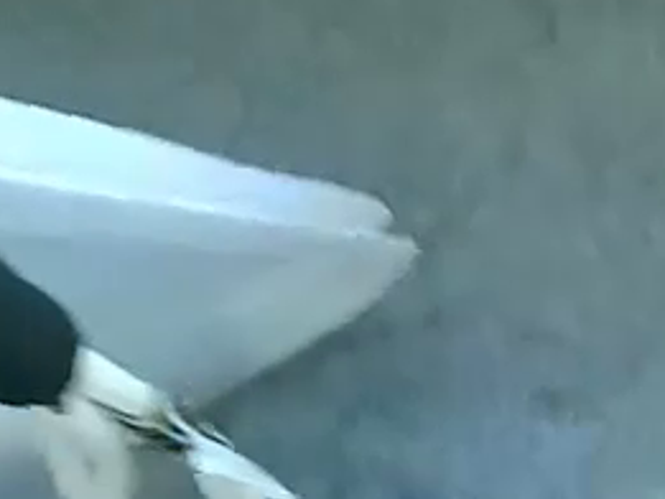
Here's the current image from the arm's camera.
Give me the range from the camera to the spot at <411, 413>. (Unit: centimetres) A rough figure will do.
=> It's about 33 cm away.
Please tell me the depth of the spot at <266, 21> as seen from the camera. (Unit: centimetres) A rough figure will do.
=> 45 cm from the camera.
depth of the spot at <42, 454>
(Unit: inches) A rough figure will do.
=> Maybe 15 in.
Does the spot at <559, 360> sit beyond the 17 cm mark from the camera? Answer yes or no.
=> Yes
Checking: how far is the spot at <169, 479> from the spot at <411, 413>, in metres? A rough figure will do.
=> It comes to 0.08 m.
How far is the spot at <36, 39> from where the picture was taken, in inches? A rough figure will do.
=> Maybe 19 in.
